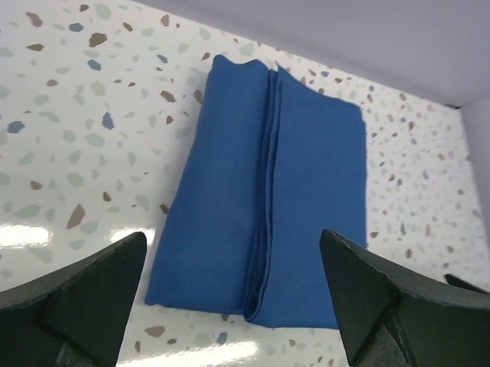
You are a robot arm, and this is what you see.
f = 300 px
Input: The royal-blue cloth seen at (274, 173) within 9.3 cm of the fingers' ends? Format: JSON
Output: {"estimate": false}
